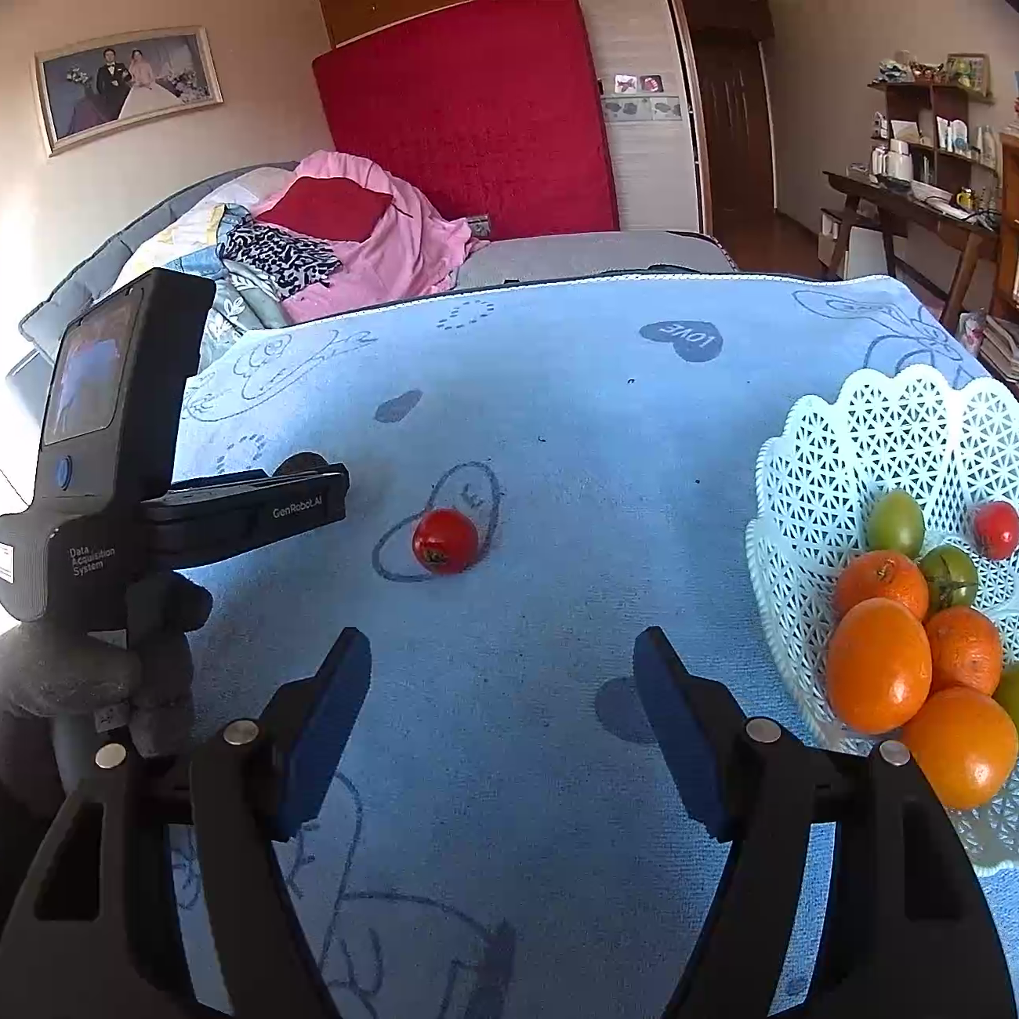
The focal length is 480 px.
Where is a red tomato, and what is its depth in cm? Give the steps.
Pixel: (444, 539)
Edge pixels: (412, 540), (477, 540)
Apparent span = 477 - 412 = 65 px
Actual span ≈ 2.8 cm
Distance from the camera = focal length × actual span / apparent span = 480 × 2.8 / 65 = 20.7 cm
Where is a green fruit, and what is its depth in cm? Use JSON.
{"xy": [897, 525], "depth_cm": 14.8}
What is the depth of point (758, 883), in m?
0.041
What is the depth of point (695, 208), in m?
2.569
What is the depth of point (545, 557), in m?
0.212
